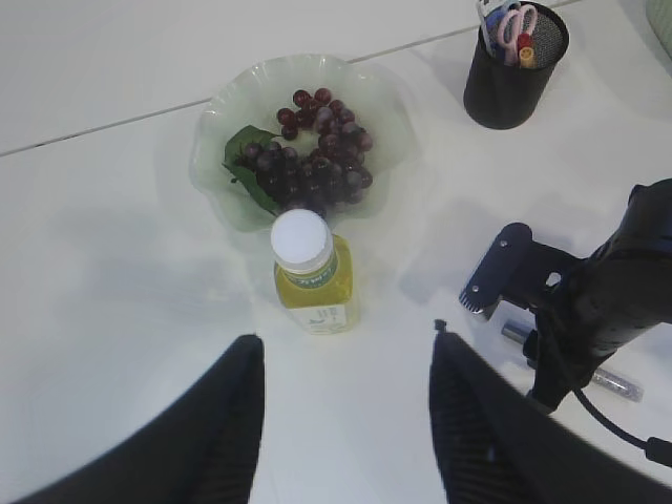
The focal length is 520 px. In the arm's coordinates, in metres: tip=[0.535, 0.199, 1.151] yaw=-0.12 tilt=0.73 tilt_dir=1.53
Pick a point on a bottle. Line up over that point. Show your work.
Bottle: pixel (313, 261)
Where the gripper would land: (368, 417)
Error right in the picture ≈ -0.032 m
Error up in the picture ≈ 0.088 m
Picture right, in the arm's axes = (cos(yaw), sin(yaw)) = (cos(-0.12), sin(-0.12)) = (0.993, -0.120)
Picture up, in the arm's axes = (-sin(yaw), cos(yaw)) = (0.120, 0.993)
Move = error right * picture right + error up * picture up = -0.032 * (0.993, -0.120) + 0.088 * (0.120, 0.993) = (-0.021, 0.091) m
New position = tip + move = (0.535, 0.199) + (-0.021, 0.091) = (0.514, 0.290) m
Length of the move = sqrt((-0.021)^2 + 0.091^2) = 0.093 m
Lined up already (within 0.02 m)? 0.093 >= 0.02, so no
